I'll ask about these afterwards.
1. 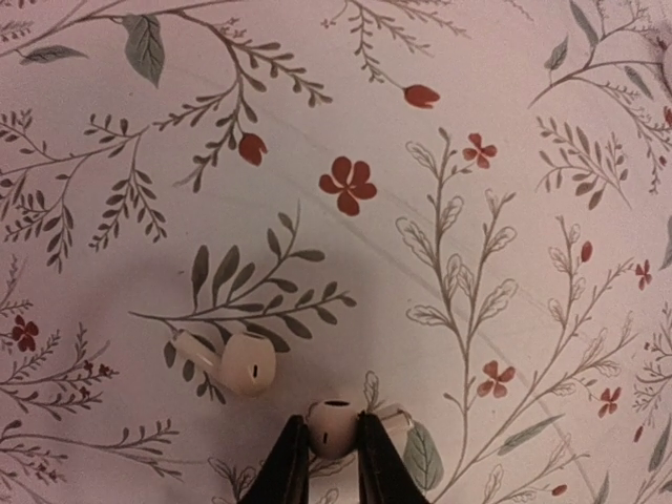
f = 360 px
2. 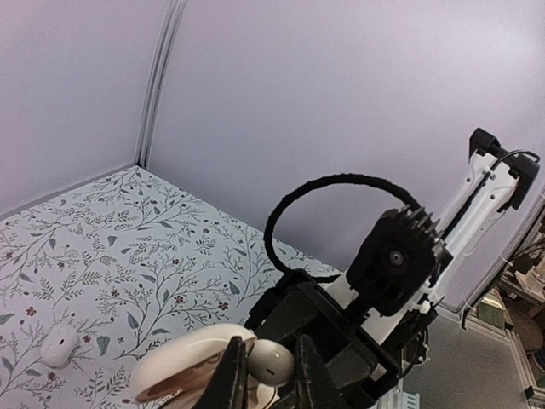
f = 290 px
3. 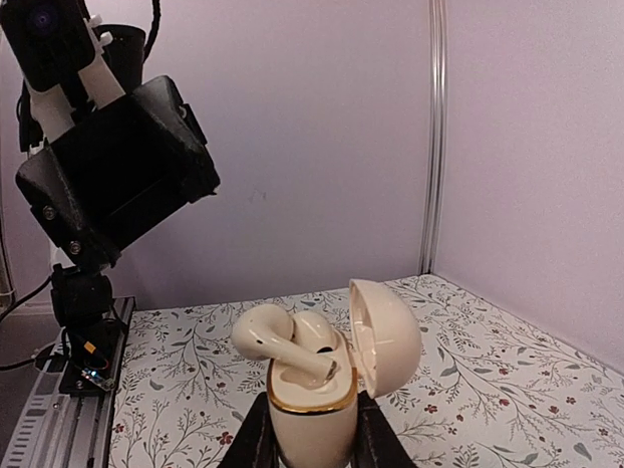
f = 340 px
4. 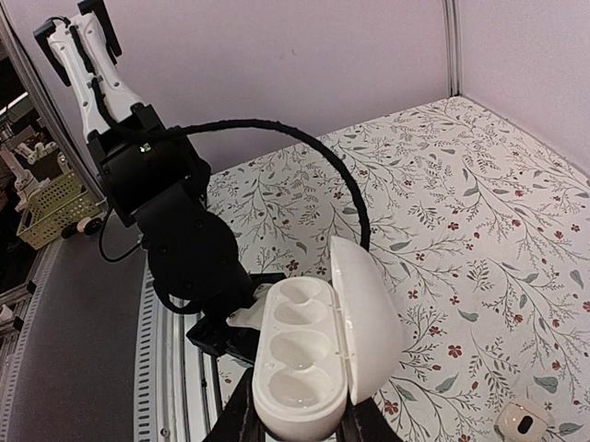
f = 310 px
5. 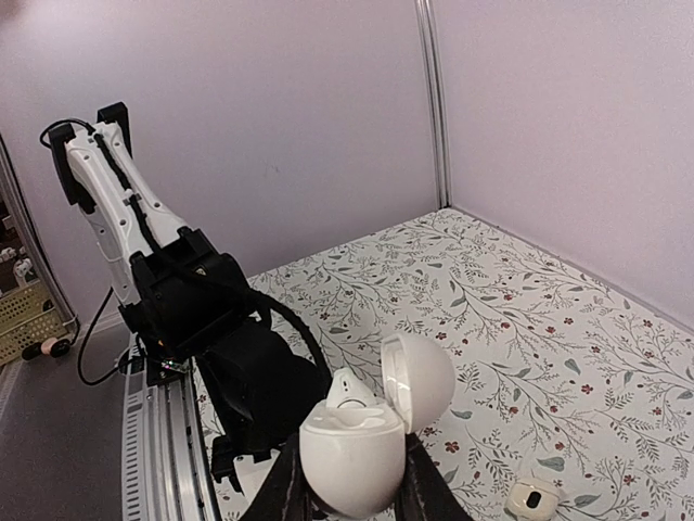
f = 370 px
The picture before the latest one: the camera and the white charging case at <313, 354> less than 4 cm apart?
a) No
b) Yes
a
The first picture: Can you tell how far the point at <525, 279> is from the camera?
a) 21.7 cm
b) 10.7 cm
b
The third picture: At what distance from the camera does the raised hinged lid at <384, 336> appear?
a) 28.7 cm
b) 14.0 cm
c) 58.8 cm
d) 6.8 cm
d
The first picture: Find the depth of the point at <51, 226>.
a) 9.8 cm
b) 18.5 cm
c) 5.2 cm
a
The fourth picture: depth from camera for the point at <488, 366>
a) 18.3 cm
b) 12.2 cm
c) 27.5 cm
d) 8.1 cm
c
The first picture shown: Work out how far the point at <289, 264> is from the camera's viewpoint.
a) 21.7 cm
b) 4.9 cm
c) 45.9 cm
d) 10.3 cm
d
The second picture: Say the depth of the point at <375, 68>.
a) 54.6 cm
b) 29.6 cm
a
